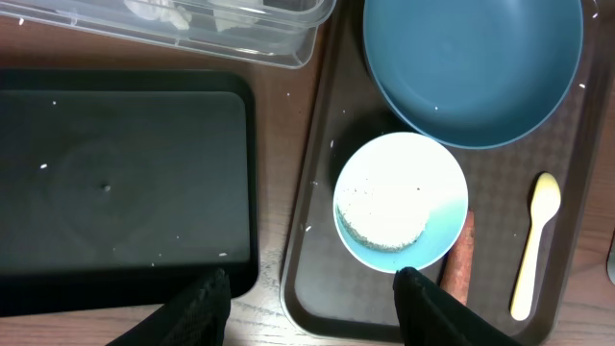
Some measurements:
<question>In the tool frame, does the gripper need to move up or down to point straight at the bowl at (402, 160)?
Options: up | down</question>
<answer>down</answer>
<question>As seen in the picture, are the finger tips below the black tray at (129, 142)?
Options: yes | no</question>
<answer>yes</answer>
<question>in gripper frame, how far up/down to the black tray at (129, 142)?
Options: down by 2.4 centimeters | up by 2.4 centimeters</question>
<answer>down by 2.4 centimeters</answer>
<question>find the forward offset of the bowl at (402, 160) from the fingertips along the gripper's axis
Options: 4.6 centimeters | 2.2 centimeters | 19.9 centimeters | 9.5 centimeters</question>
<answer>19.9 centimeters</answer>
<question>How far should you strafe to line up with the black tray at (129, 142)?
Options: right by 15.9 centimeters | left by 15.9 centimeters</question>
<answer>left by 15.9 centimeters</answer>
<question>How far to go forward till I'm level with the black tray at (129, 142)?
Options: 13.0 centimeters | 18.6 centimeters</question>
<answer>18.6 centimeters</answer>
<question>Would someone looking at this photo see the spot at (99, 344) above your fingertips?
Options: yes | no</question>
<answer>no</answer>
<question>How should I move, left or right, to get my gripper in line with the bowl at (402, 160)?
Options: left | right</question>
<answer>right</answer>
